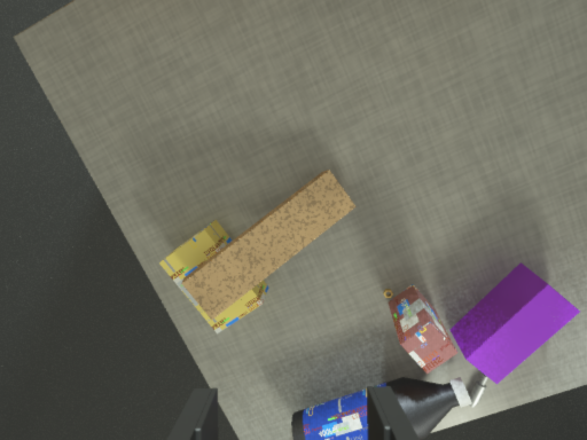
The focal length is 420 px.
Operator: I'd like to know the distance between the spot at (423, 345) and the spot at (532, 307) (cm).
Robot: 12
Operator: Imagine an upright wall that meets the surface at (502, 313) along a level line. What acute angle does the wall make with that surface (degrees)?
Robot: 0
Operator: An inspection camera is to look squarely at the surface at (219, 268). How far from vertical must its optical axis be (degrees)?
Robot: 19
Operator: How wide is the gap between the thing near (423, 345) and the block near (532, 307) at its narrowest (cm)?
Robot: 3
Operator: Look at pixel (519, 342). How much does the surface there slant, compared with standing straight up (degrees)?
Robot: 90
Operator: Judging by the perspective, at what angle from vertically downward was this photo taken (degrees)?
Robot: 15
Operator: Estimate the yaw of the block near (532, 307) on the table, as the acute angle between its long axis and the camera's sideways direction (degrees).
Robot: 51
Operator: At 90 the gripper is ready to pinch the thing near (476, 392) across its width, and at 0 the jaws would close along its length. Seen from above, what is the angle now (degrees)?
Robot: 72
